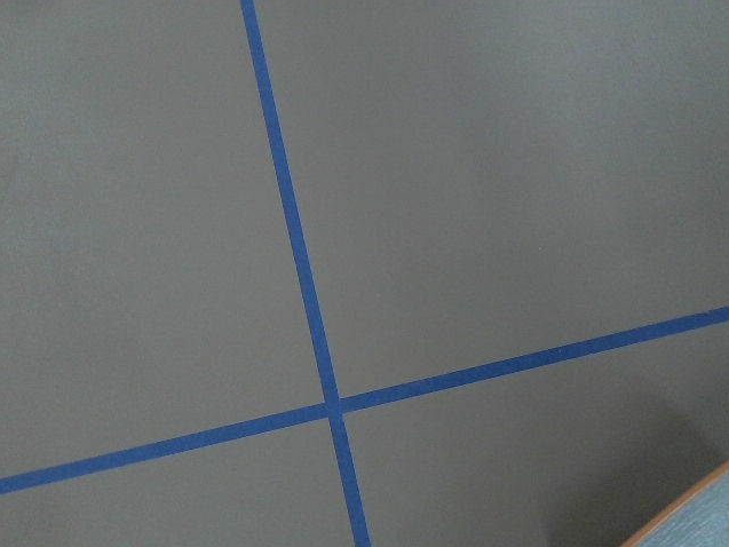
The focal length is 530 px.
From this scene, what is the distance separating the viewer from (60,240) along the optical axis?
38.5 cm

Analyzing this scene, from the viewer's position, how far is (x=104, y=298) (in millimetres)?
378

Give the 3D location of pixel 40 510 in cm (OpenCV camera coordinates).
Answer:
(-21.7, 15.9, 35.3)

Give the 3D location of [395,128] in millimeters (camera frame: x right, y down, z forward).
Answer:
(23, -109, 399)

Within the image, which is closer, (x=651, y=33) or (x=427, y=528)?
(x=427, y=528)

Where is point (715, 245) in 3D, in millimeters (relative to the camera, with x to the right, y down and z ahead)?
(254, -20, 382)

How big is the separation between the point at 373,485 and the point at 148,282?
212 millimetres

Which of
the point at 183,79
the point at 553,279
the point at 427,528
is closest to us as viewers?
the point at 427,528

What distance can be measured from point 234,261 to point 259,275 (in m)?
0.021

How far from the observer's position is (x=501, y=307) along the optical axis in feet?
1.230

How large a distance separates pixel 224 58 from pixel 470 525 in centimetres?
38.1

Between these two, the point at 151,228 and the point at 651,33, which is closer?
the point at 151,228

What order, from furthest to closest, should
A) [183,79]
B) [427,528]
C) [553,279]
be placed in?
[183,79]
[553,279]
[427,528]

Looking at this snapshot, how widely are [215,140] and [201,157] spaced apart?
0.017m

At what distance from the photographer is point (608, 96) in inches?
15.85

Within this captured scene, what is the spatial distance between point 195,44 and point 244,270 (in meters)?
0.184

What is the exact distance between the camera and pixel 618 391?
0.364m

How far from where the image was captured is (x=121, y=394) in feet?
1.201

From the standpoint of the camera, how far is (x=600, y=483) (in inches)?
13.94

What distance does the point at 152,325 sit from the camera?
374 mm

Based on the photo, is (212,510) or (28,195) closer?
(212,510)

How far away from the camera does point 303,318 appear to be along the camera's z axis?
374mm

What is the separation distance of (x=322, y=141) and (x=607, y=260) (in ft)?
0.737
